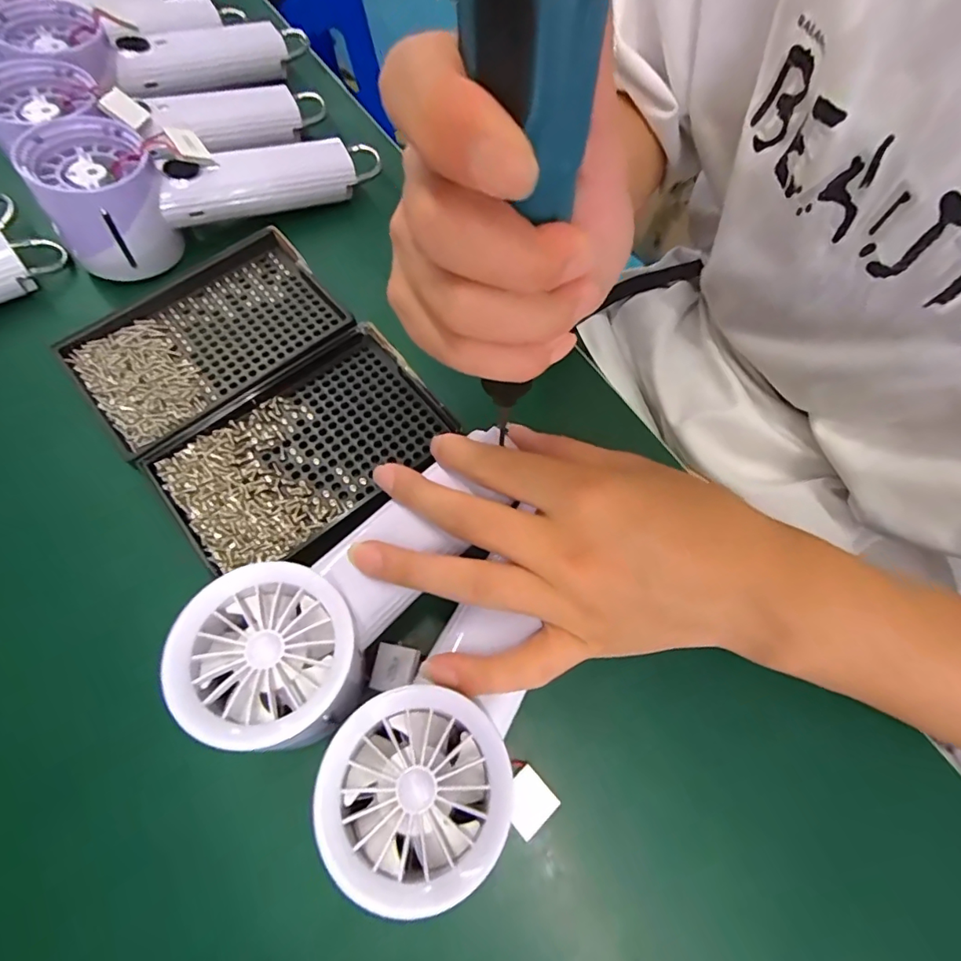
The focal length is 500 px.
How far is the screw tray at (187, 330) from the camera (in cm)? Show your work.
Endpoints: (93, 405), (311, 271)
Real size ≈ 14.2 cm
Size in the image = sqrt((311 - 93)^2 + (405 - 271)^2) = 256 px
Depth = focal length * real size / size in the image = 500 * 14.2 / 256 = 27.7 cm
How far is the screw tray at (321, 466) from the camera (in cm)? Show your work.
Endpoints: (192, 540), (425, 388)
Real size ≈ 14.2 cm
Size in the image = sqrt((425 - 192)^2 + (540 - 388)^2) = 278 px
Depth = focal length * real size / size in the image = 500 * 14.2 / 278 = 25.5 cm
